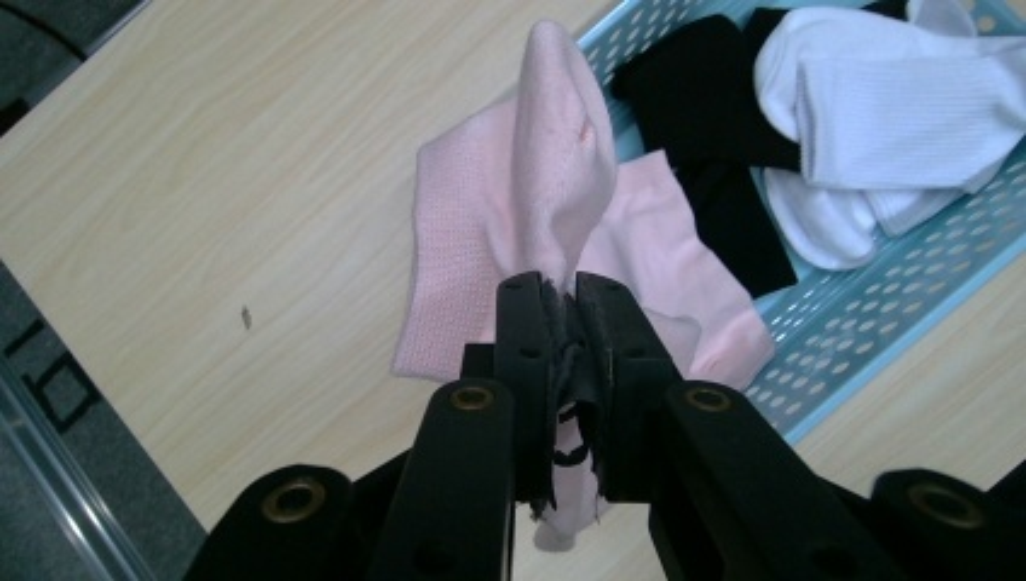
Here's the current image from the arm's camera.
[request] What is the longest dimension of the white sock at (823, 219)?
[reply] 5.9 cm
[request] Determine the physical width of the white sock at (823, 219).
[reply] 4.0 cm
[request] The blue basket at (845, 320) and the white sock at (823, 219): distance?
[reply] 6.0 cm
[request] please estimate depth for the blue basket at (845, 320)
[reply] 29.1 cm
